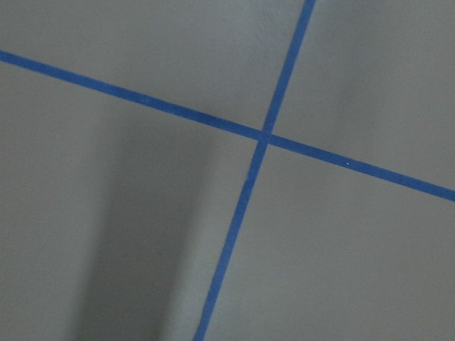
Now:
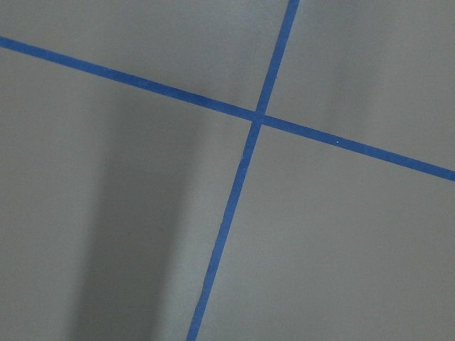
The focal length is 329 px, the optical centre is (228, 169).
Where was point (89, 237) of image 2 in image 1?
[50, 229]
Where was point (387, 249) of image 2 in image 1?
[392, 243]
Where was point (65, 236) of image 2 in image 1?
[25, 228]
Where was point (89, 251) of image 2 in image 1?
[51, 245]
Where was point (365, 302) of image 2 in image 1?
[367, 306]
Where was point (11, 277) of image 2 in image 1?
out of view
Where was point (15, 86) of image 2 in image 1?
out of view
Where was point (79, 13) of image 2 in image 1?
out of view
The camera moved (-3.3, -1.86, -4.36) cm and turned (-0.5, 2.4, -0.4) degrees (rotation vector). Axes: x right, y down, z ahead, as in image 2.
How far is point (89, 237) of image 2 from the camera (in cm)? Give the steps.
Match in image 1: (50, 229)
Lens distortion: small
Without the rotation = (50, 229) rotated by (0.5, -2.4, 0.4) degrees = (32, 226)
Disparity in x = 32 - 89 = -57 px
Pixels from centre = 32 - 228 = -196 px
Depth = (focal length · move right - pixels from centre · move ahead) / disparity = (329 · (-3.3) - (-196) · (-4.36)) / (-57) = (-1085.7 - 854.56) / (-57) = -1940.26 / (-57) = 34.0 cm
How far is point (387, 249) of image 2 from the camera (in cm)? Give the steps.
Match in image 1: (392, 243)
Lens distortion: small
Without the rotation = (392, 243) rotated by (0.5, -2.4, 0.4) degrees = (374, 240)
Disparity in x = 374 - 387 = -13 px
Pixels from centre = 374 - 228 = 146 px
Depth = (focal length · move right - pixels from centre · move ahead) / disparity = (329 · (-3.3) - 146 · (-4.36)) / (-13) = (-1085.7 - (-636.56)) / (-13) = -449.14 / (-13) = 34.5 cm
